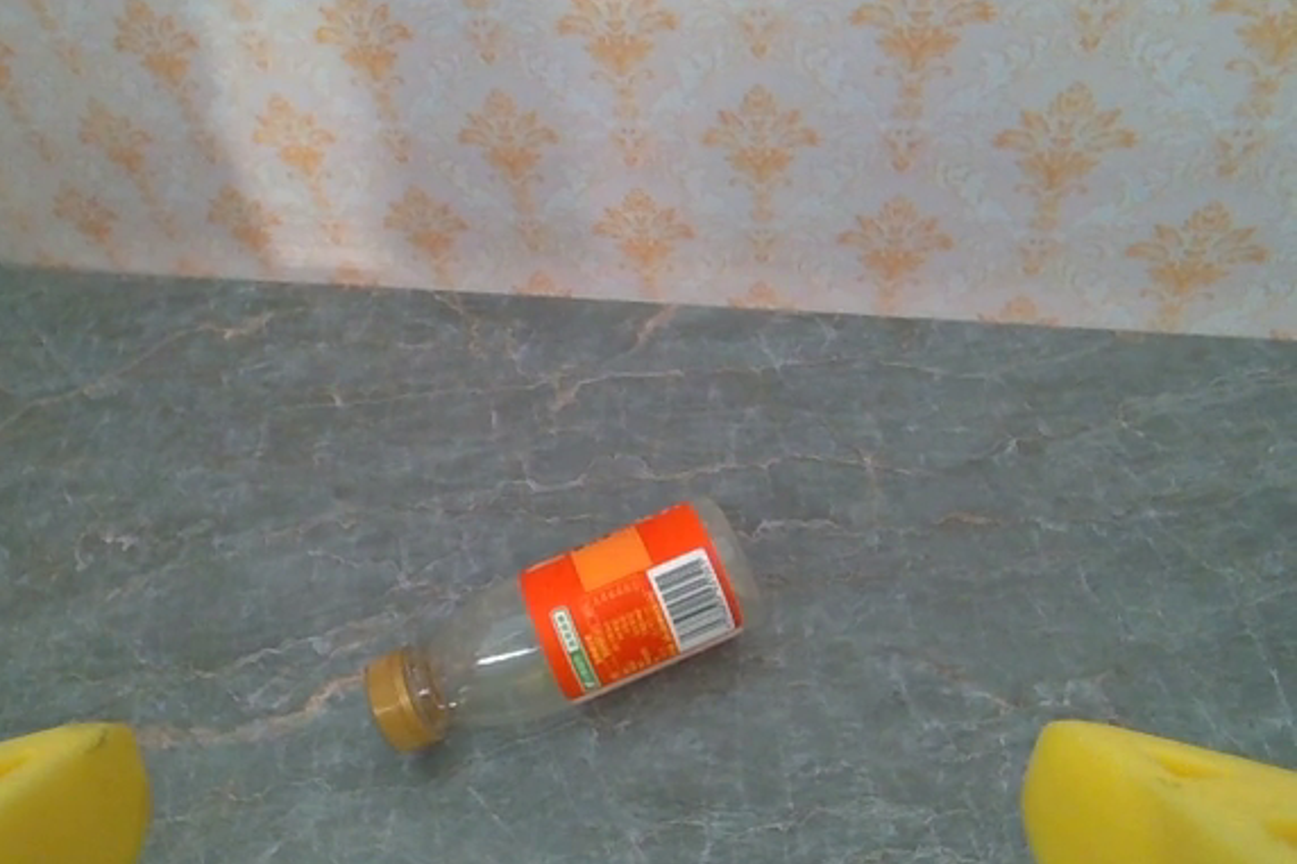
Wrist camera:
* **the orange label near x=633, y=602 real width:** 5.1 centimetres
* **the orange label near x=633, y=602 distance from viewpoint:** 33.7 centimetres
